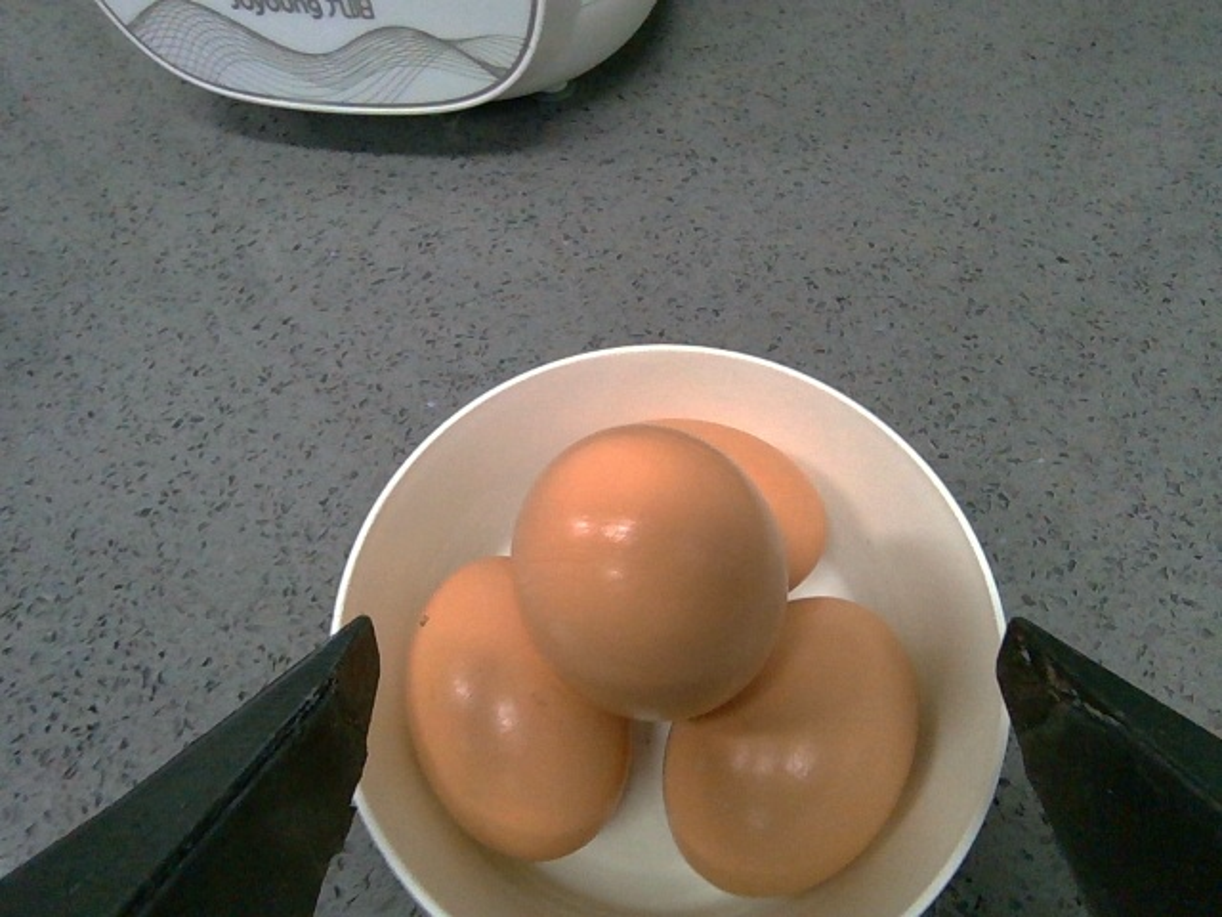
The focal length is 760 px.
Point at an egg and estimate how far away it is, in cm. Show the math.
Pixel: (783, 782)
Endpoints: (691, 866), (903, 648)
Size in the image = √((903 - 691)² + (866 - 648)²) = 304 px
Actual size ≈ 5.2 cm
Depth = focal length · actual size / size in the image = 760 · 5.2 / 304 = 13.0 cm
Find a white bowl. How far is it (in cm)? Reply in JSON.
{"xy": [905, 554], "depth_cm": 14.5}
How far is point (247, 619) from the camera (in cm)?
18.1
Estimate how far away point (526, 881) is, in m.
0.14
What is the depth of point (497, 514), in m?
0.16
